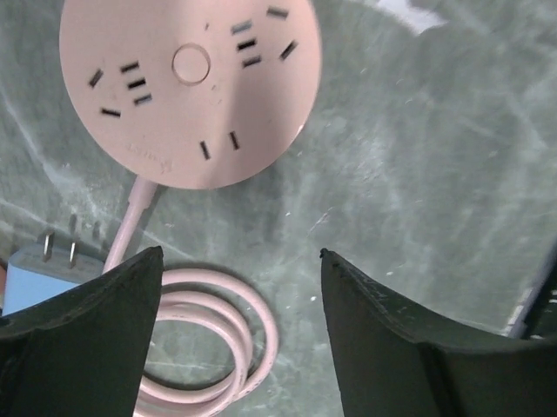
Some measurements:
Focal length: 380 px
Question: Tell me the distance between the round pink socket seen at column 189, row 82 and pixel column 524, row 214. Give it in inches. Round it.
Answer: Around 7 inches.

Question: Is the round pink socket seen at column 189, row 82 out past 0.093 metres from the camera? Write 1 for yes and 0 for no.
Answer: 1

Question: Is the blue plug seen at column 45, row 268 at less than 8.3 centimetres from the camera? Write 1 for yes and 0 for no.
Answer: 0

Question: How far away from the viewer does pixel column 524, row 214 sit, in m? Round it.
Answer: Around 0.21 metres.

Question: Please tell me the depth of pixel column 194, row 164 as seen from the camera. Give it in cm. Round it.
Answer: Around 16 centimetres.

